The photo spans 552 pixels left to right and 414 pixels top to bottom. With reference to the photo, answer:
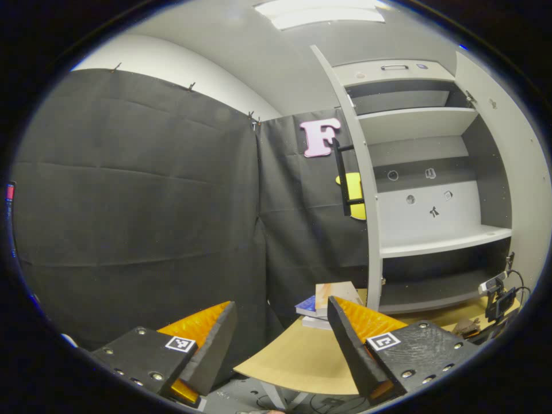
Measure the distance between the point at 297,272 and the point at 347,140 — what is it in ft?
3.317

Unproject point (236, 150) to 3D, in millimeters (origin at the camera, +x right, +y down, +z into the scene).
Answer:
(-272, -437, 1174)

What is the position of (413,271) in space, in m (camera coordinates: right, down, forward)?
(0.530, 0.282, 0.522)

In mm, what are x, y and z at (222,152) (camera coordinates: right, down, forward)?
(-339, -393, 1075)

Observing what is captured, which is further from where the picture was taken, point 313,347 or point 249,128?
point 249,128

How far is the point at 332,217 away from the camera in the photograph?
1026 mm

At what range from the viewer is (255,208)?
119.7 centimetres

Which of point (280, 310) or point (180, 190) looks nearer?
point (180, 190)

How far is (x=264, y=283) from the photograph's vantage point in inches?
43.33

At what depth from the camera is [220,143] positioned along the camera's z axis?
1.076 meters

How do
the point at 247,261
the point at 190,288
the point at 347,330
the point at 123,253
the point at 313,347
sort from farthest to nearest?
1. the point at 247,261
2. the point at 190,288
3. the point at 123,253
4. the point at 313,347
5. the point at 347,330

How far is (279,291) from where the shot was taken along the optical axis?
1.131 metres

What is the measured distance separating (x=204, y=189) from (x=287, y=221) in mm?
550

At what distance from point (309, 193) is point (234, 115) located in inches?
35.18

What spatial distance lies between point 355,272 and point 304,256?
0.332m

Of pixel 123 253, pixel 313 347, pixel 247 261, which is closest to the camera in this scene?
pixel 313 347

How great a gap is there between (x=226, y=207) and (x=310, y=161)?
617mm

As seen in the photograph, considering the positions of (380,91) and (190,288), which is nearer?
(380,91)

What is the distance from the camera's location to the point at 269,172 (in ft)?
4.081

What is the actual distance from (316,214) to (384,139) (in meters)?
0.624

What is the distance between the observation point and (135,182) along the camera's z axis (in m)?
0.643

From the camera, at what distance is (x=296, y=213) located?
1.129m

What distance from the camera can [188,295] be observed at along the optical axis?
0.723m
